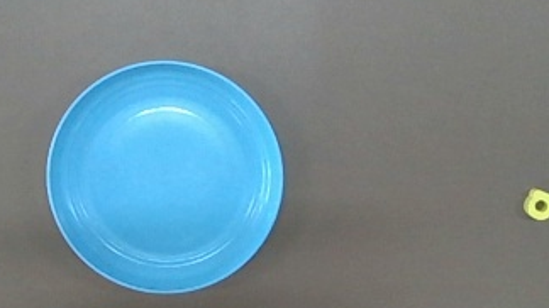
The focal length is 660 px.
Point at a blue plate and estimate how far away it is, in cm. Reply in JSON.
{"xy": [165, 166], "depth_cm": 56.9}
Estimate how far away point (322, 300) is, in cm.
59.4
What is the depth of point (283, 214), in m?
0.582
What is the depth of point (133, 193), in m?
0.571
